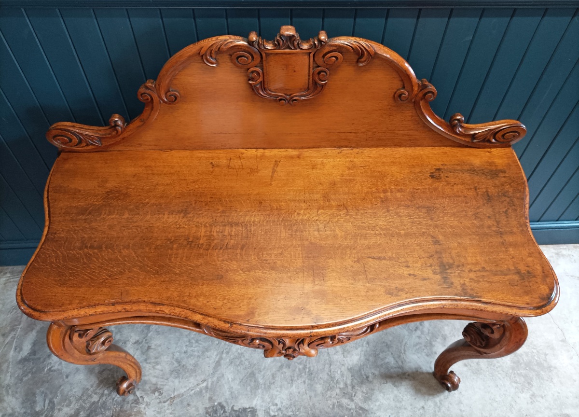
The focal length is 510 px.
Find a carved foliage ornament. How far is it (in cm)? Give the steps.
Location: (290, 342)
Edge pixels: (203, 332), (382, 327)
Size in pixels = sqrt((382 - 203)**2 + (332 - 327)**2) = 179 px
True size ~ 41.0 cm
Distance from the camera = focal length * true size / size in pixels = 510 * 41.0 / 179 = 116.8 cm
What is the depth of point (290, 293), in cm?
108.6
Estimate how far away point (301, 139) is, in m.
1.37
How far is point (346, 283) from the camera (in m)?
1.11
